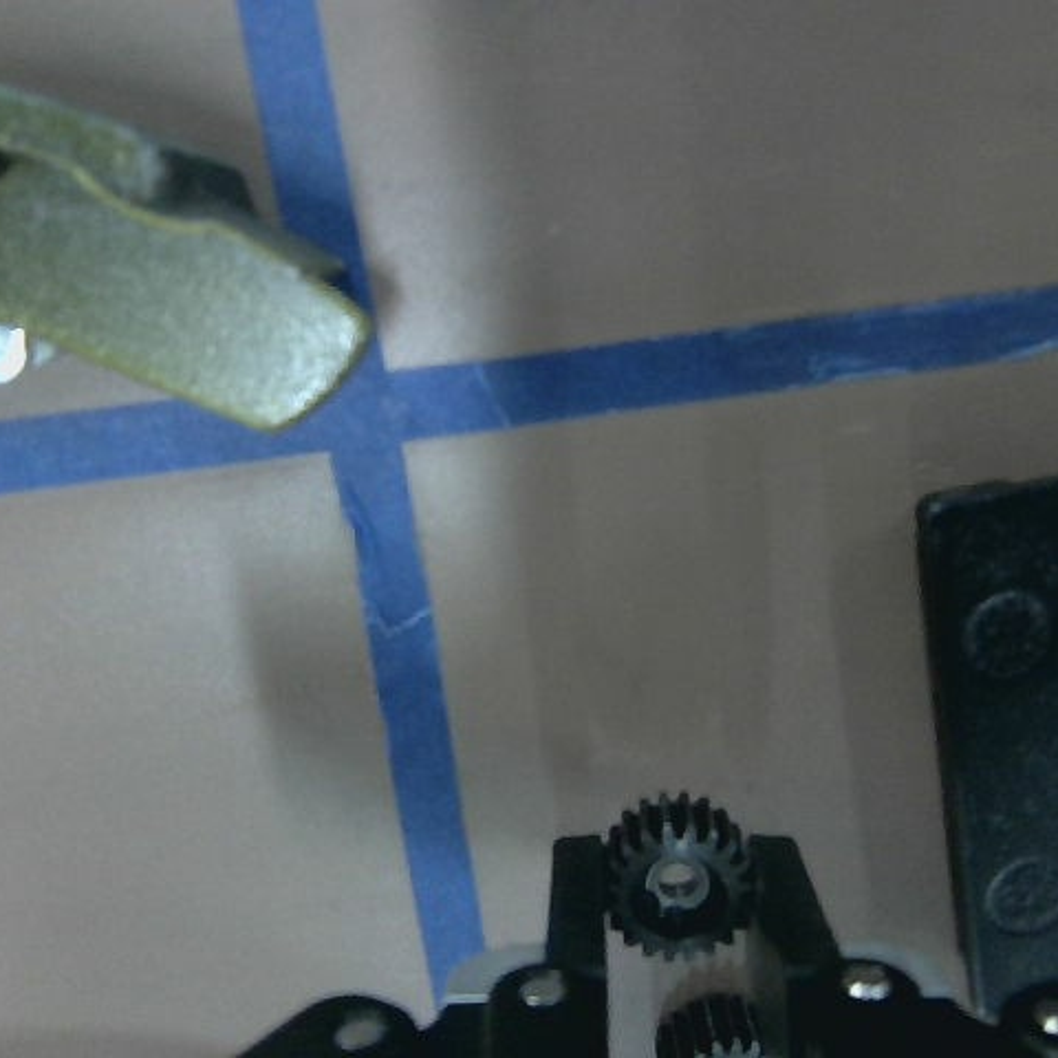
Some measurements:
Query: Quick check: width of the small black toothed bearing gear at (679,860)?
Result: 2.0 cm.
Query: Give me the range from the camera to the small black toothed bearing gear at (679,860).
Result: 14.2 cm.
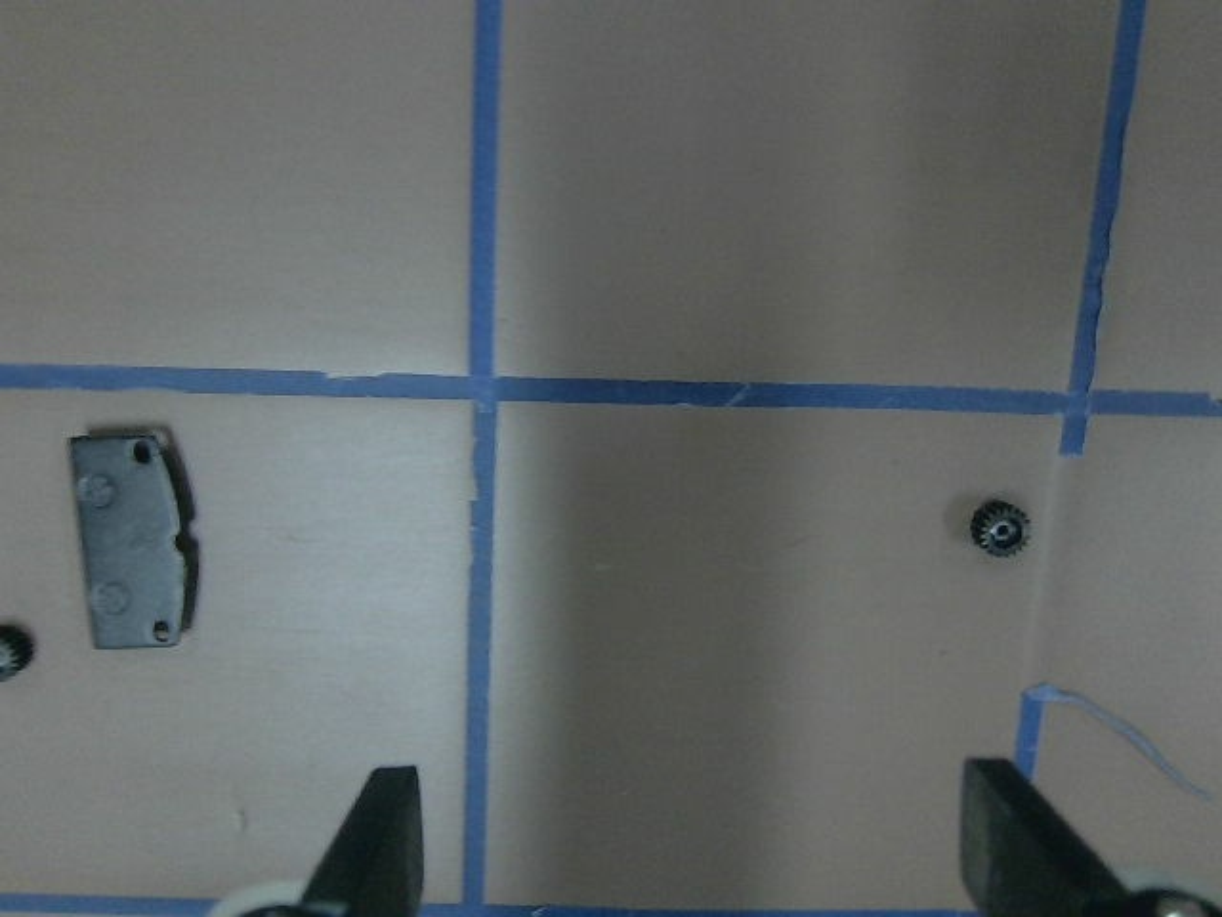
Query: Give me the range from the camera to the small black toothed bearing gear at (999,524).
Result: 36.2 cm.
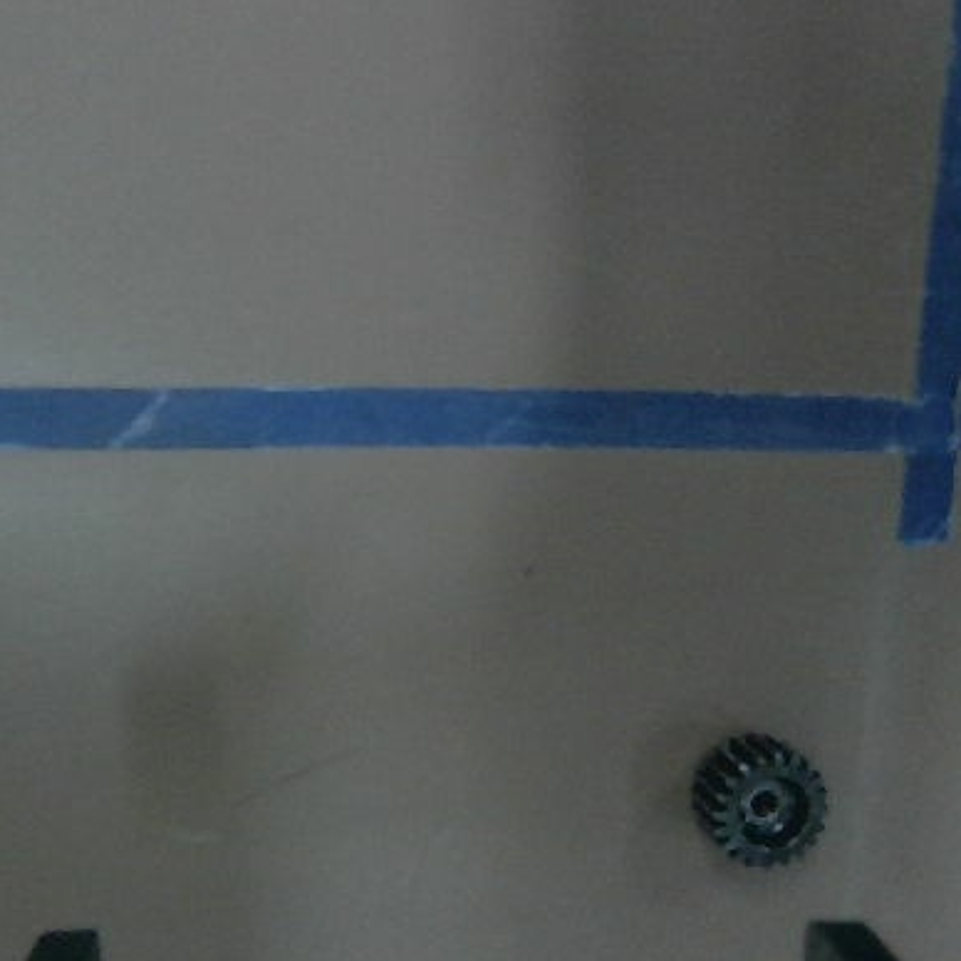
Query: Give me the range from the camera to the small black toothed bearing gear at (759,798).
Result: 20.7 cm.
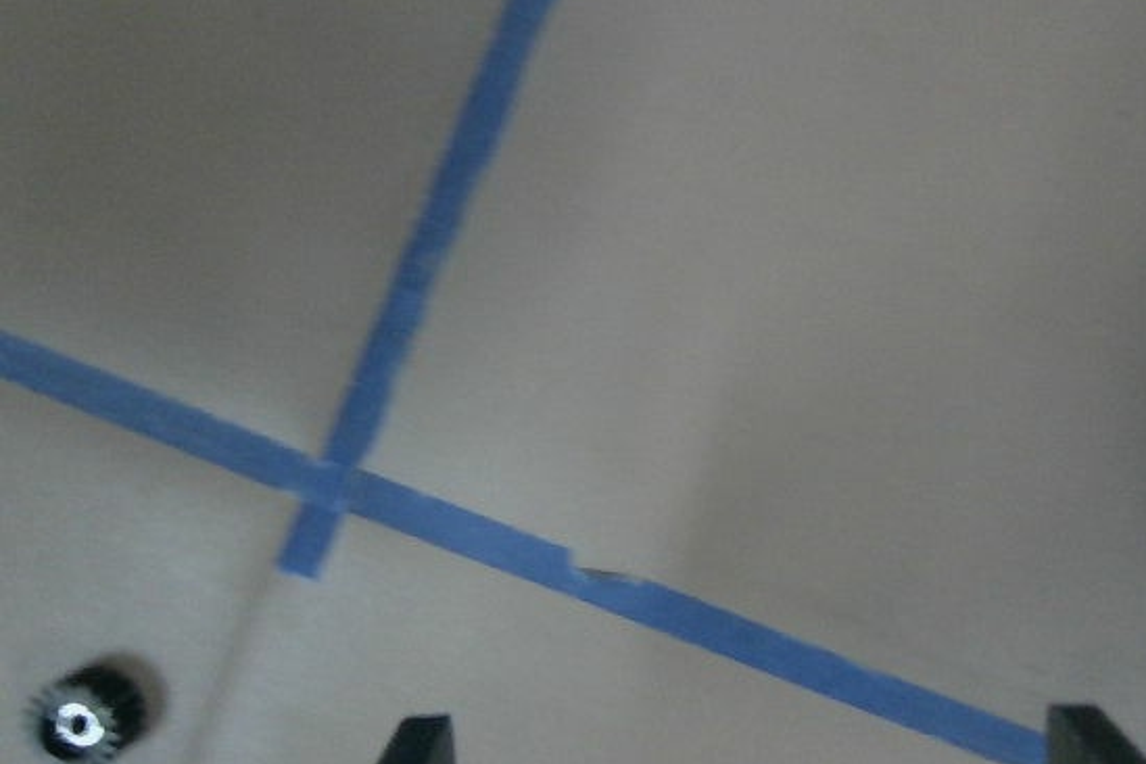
Query: Give me the range from the camera to the small black toothed bearing gear at (86,717).
Result: 21.5 cm.
